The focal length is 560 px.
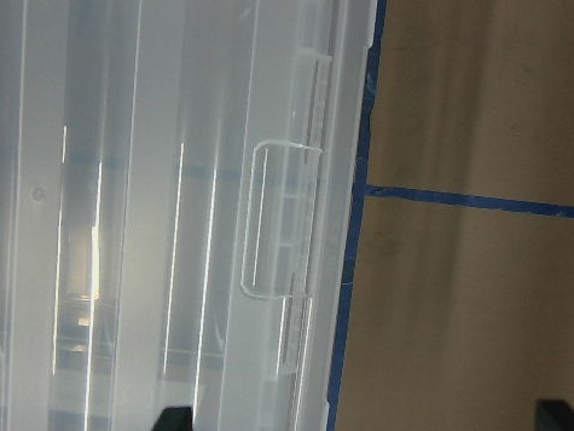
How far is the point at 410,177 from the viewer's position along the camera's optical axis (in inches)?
18.66

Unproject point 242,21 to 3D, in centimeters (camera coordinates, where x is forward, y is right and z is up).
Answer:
(40.9, -3.2, 14.1)

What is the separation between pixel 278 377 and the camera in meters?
0.414

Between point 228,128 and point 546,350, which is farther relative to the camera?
point 546,350

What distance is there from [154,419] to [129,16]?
0.311m

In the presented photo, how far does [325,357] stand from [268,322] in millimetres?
96

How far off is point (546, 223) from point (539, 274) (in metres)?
0.045

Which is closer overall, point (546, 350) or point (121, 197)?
point (121, 197)

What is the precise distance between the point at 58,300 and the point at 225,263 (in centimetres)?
13.8

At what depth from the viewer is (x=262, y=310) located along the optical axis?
16.72 inches

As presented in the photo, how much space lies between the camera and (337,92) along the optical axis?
0.310 meters

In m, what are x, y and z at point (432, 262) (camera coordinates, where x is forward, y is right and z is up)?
(0.484, 0.126, -0.041)

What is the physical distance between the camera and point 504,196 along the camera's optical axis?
1.546 feet

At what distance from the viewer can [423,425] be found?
0.507m

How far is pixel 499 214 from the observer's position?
47.4 cm

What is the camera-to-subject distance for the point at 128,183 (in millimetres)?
434

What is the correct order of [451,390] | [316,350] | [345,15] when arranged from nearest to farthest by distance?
[345,15], [316,350], [451,390]

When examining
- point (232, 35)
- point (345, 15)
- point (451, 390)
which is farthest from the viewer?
point (451, 390)

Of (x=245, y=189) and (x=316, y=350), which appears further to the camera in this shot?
(x=245, y=189)

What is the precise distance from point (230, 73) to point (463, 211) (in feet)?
0.740

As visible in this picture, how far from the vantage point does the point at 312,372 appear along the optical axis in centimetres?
34.1

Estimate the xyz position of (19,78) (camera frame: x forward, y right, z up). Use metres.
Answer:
(0.436, -0.201, 0.104)

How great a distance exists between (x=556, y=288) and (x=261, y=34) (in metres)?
0.328
